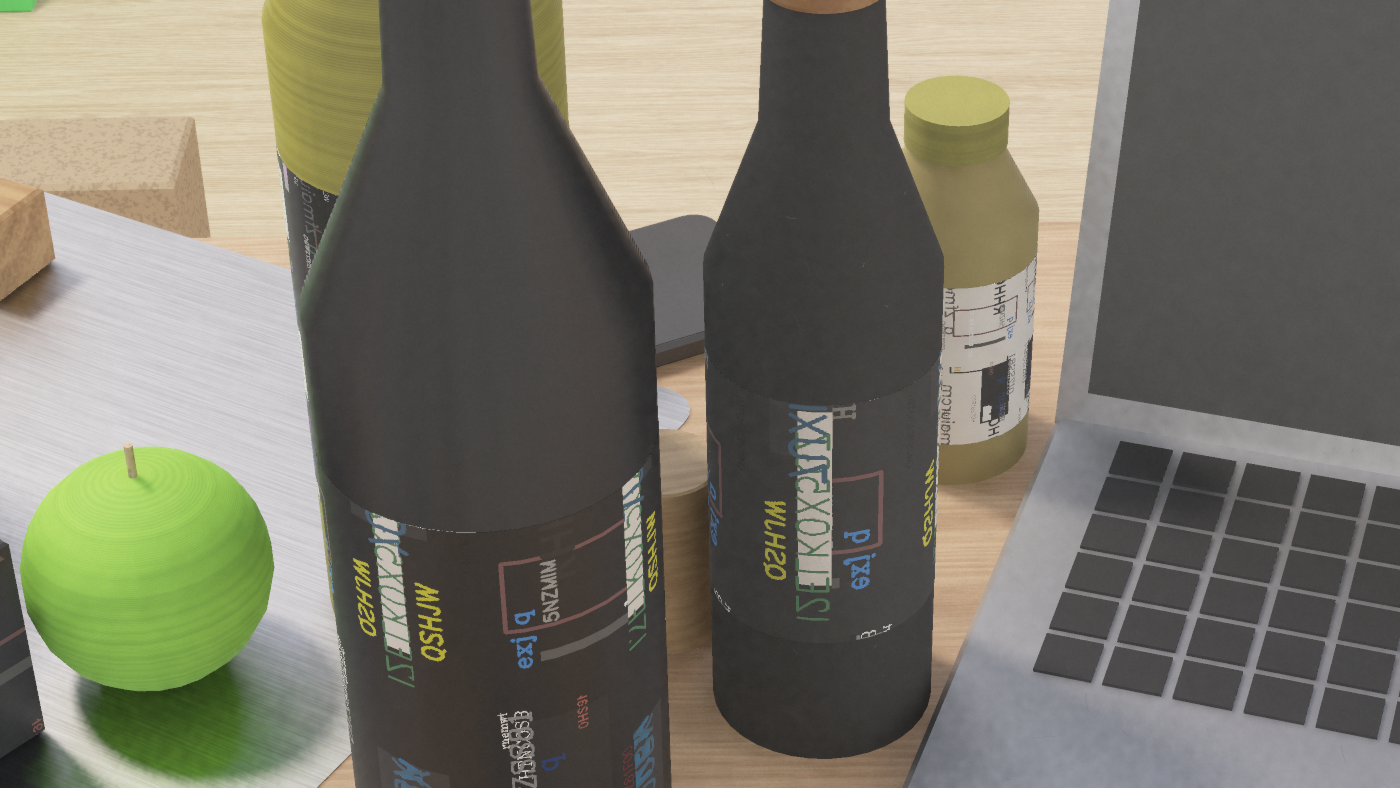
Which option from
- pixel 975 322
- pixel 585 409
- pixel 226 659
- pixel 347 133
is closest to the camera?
pixel 585 409

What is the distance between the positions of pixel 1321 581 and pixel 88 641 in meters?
0.34

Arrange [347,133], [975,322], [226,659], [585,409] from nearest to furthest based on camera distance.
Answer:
[585,409], [347,133], [226,659], [975,322]

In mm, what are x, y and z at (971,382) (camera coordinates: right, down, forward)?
(80, -3, 853)

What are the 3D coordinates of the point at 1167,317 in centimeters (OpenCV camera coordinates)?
(13.9, -2.3, 86.3)

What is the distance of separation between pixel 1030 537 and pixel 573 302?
0.27m

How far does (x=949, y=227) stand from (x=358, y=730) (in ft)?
0.82

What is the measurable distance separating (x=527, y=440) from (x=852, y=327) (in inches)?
4.84

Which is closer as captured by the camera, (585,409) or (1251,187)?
(585,409)

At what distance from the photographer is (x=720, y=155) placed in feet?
8.86

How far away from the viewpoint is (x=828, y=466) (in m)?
0.72

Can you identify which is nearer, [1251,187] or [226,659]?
[226,659]

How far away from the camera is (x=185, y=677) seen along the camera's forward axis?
783 mm

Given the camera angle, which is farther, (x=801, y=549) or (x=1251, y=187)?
(x=1251, y=187)

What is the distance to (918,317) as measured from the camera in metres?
0.71

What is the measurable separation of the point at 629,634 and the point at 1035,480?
239 millimetres

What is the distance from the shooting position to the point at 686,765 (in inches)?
30.42

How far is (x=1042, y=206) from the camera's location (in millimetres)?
2613

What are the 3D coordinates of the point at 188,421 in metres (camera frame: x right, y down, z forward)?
(-0.160, 0.009, 0.909)

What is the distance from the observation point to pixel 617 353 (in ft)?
1.98

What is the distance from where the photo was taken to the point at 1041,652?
2.585 feet

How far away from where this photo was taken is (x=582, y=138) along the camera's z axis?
2.73 metres

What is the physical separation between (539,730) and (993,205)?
0.833 feet
